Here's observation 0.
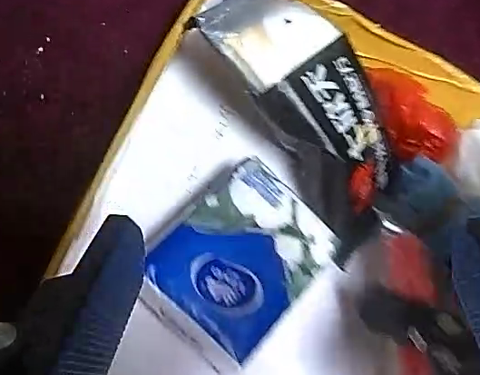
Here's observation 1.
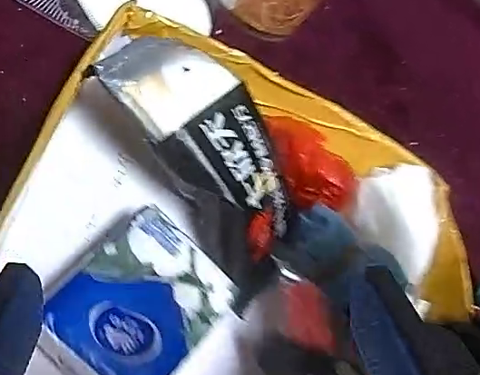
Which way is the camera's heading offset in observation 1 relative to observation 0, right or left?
Right.
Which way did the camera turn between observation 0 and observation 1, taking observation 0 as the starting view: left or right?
Right.
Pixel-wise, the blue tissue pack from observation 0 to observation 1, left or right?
Left.
